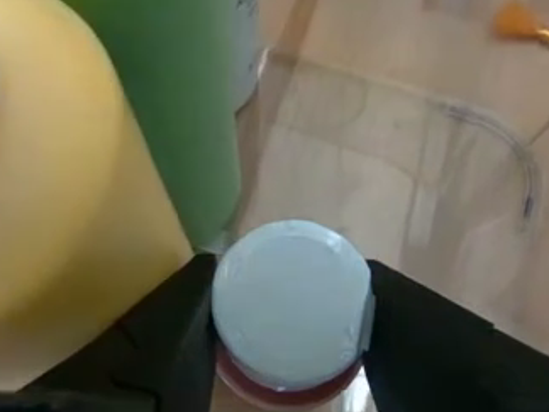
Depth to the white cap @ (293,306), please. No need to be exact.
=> 9 cm
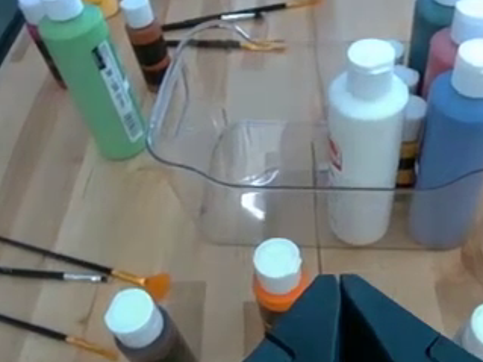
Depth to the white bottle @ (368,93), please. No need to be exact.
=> 28 cm
